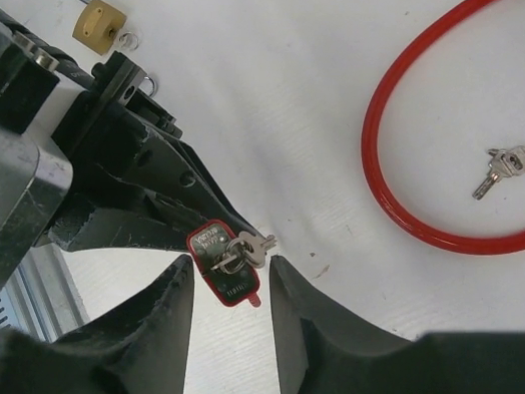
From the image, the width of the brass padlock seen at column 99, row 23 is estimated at 4.2 centimetres.
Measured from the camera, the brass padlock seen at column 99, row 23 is 39.1 centimetres away.
